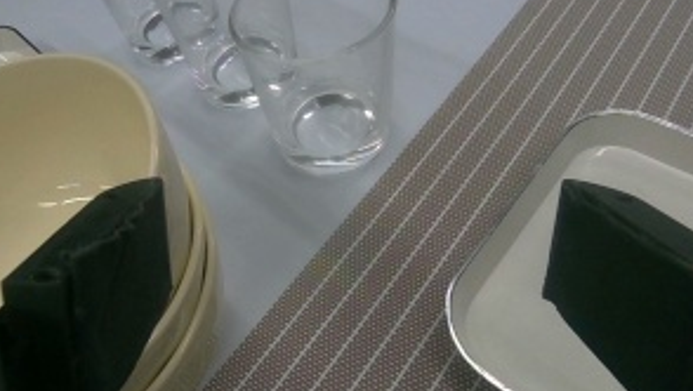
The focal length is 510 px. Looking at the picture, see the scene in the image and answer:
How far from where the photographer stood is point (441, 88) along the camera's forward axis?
0.30 meters

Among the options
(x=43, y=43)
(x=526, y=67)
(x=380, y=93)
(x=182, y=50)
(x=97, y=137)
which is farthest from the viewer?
(x=43, y=43)

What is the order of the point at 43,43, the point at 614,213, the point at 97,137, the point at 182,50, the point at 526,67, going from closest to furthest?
the point at 614,213 < the point at 97,137 < the point at 182,50 < the point at 526,67 < the point at 43,43

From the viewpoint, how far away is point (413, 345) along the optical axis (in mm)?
219

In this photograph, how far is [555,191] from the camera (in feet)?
0.83

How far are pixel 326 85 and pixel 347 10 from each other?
0.206 feet

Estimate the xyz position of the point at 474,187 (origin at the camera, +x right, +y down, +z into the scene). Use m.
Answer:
(0.063, -0.004, 0.259)

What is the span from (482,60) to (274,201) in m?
0.15

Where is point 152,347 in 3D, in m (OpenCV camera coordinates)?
(-0.053, 0.041, 0.138)

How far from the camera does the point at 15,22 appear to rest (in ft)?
1.27

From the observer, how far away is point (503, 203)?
0.830ft

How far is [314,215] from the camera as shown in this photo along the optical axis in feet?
0.85

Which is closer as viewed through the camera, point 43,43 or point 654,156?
point 654,156

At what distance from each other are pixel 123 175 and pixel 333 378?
0.12 meters

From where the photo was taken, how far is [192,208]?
16.8 centimetres

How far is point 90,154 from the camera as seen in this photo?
19.1 cm

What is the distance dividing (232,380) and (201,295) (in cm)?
6.7

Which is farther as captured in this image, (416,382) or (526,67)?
(526,67)

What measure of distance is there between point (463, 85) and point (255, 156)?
4.93 inches

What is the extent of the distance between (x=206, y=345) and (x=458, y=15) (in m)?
0.26

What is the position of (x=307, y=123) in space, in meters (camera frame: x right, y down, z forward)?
(-0.018, -0.034, 0.238)

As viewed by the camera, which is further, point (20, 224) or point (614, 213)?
point (20, 224)

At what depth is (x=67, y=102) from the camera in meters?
0.18
